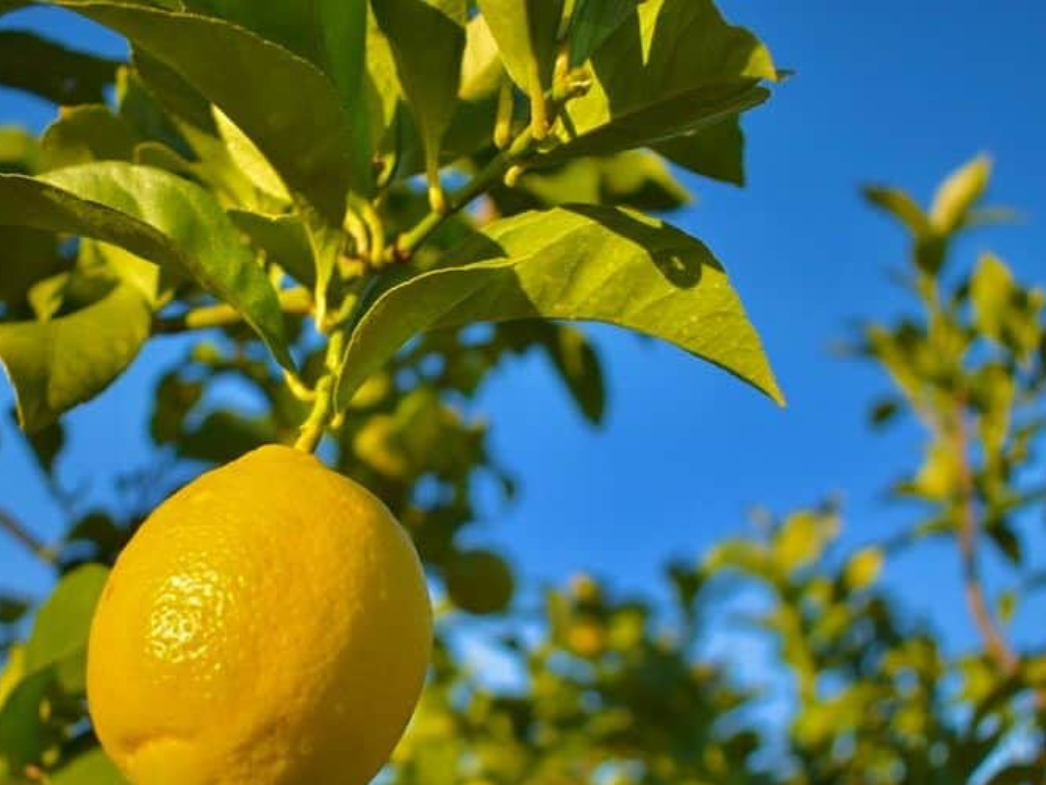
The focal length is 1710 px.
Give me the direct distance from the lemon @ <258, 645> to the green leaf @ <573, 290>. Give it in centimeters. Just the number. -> 9.1
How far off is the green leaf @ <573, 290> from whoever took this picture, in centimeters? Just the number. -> 33.1
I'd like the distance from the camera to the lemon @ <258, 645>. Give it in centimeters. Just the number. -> 32.5
